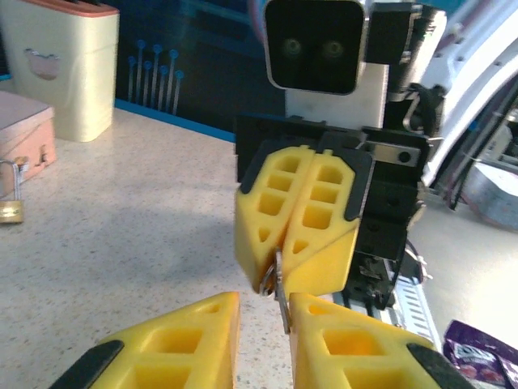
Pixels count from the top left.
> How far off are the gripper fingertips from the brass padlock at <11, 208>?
383 mm
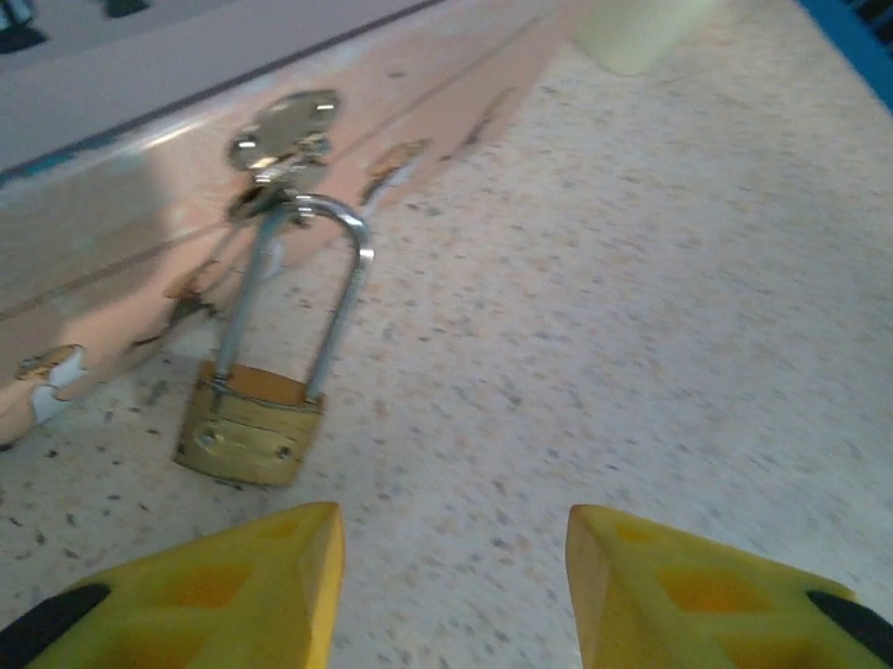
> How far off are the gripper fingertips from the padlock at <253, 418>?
57 mm
